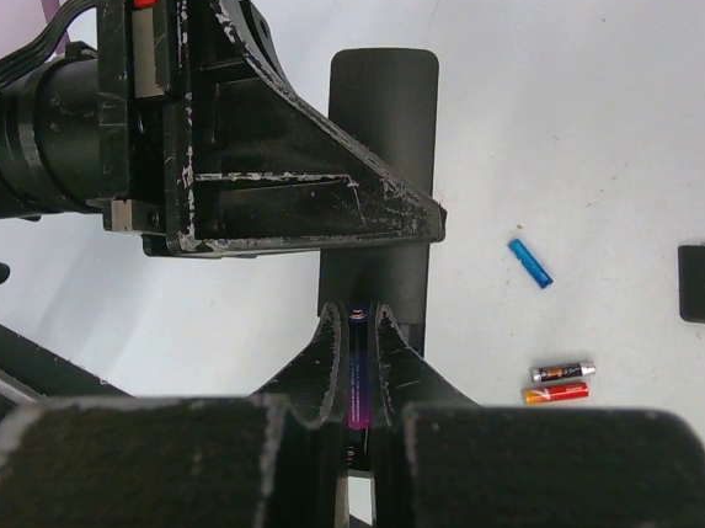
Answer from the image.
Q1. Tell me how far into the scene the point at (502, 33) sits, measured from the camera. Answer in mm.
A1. About 443 millimetres.

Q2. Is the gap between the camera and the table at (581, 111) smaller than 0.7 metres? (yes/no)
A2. Yes.

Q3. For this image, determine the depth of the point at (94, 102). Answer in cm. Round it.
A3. About 16 centimetres.

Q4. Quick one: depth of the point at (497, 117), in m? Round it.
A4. About 0.42 metres.

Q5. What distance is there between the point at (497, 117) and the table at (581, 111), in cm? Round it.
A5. About 7 centimetres.

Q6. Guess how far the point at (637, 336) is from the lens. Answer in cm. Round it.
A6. About 34 centimetres.

